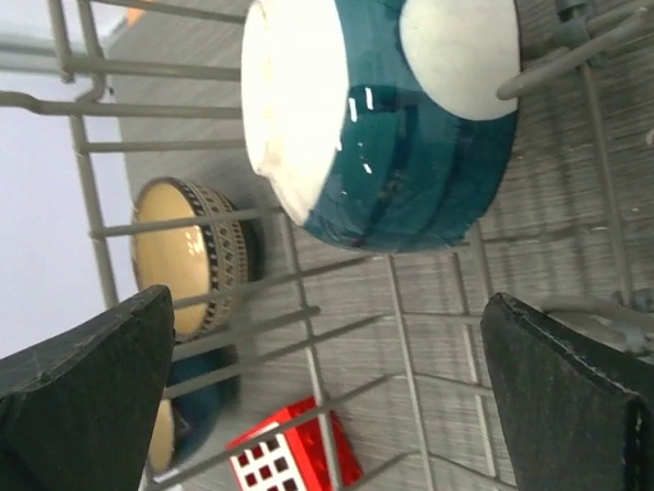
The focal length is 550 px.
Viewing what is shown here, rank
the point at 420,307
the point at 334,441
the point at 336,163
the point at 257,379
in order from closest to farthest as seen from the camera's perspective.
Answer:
1. the point at 336,163
2. the point at 420,307
3. the point at 334,441
4. the point at 257,379

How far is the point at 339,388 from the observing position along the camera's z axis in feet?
1.168

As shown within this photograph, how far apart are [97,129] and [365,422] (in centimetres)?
45.6

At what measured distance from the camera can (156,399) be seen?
5.40 inches

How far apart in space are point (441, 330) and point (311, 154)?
160 mm

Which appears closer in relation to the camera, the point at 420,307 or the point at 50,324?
the point at 420,307

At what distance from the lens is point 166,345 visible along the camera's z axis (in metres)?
0.146

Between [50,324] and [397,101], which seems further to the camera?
[50,324]

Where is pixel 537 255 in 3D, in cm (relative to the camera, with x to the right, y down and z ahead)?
(9.4, 0.4, 24.5)

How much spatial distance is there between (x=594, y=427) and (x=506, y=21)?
0.116 m

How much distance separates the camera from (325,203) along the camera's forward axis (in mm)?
169

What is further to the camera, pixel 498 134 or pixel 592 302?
pixel 592 302

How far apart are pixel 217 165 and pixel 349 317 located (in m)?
0.167

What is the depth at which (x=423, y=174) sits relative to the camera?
158 mm

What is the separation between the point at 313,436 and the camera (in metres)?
0.342

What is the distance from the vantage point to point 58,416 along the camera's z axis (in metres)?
0.090

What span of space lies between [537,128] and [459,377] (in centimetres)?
13.1

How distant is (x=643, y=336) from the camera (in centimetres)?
21.4

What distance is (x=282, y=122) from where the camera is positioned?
0.167m

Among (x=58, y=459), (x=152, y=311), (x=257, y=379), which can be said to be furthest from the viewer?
(x=257, y=379)

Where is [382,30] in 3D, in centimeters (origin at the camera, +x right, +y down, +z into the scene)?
(1.5, -5.8, 14.8)

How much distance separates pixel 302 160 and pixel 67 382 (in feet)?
0.314

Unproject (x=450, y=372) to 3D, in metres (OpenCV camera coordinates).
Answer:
(0.065, 0.067, 0.290)
